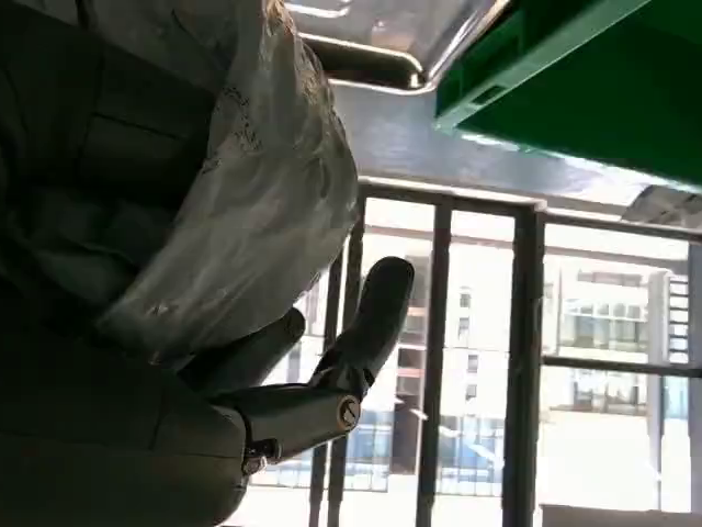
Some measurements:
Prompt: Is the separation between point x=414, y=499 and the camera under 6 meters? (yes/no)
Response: Yes.

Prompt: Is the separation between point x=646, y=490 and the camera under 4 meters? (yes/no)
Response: Yes.

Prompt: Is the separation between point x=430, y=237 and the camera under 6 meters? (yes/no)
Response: Yes.

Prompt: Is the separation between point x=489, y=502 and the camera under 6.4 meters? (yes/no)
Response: Yes.

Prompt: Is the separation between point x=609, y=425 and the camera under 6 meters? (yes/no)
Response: Yes.

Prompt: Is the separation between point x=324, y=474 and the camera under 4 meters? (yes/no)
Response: Yes.

